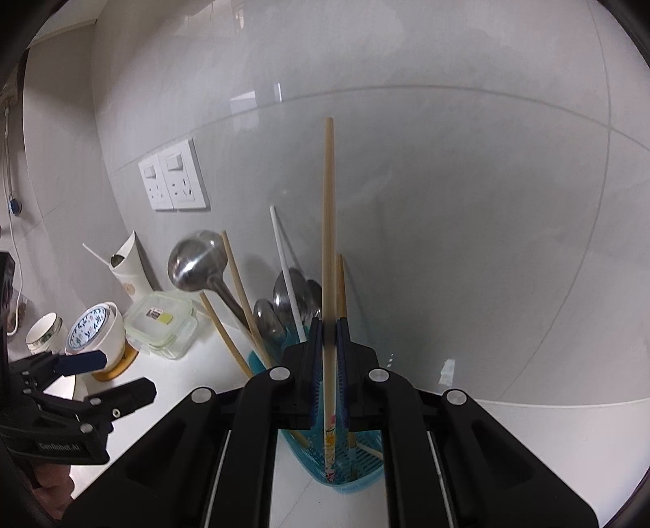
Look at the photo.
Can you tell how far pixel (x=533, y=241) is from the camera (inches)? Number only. 5
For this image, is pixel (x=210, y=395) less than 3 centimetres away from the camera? no
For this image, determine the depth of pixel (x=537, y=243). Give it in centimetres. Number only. 14
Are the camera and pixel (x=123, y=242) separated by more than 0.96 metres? no
